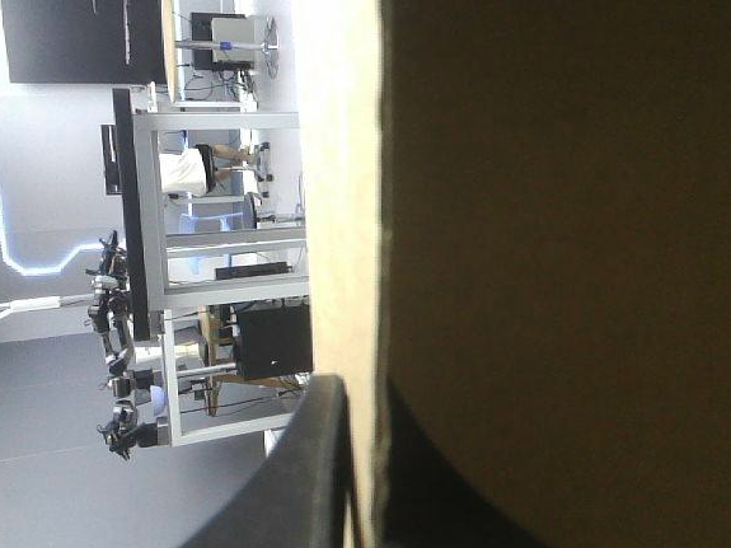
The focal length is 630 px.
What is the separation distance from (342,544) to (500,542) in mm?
38

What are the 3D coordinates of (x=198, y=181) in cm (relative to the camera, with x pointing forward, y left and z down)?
(551.3, 147.7, -82.5)

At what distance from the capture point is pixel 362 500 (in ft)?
0.29

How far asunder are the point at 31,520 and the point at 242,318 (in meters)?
1.42

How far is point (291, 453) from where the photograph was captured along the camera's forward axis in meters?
0.09

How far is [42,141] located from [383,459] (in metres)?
5.19

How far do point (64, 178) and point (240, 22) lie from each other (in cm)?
201.9

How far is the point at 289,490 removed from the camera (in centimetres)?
7.9

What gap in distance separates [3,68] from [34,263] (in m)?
1.43

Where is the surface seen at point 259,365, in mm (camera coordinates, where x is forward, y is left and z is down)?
(3625, 609, 528)

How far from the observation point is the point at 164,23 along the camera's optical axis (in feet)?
16.31

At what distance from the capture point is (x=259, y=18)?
5380 millimetres

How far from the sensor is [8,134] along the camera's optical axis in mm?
4484

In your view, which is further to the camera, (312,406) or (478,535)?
(312,406)

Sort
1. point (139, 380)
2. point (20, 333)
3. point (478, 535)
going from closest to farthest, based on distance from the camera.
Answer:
point (478, 535)
point (139, 380)
point (20, 333)

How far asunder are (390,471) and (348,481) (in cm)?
1.8

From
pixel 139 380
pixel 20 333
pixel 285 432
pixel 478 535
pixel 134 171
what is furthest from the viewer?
pixel 20 333

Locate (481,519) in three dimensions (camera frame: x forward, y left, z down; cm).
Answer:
(7.2, -1.3, 2.7)

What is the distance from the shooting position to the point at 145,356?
3302mm

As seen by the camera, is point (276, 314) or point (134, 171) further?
point (276, 314)

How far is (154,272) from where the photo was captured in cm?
215.8

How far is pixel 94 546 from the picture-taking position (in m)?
3.05

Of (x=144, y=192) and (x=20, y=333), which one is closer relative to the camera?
(x=144, y=192)
